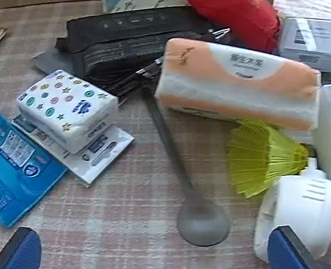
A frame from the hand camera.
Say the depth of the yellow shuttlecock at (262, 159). 206 mm
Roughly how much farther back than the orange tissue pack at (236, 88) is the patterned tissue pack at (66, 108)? 34 mm
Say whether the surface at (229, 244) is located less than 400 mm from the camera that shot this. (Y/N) Y
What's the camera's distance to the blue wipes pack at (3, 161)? 235 mm
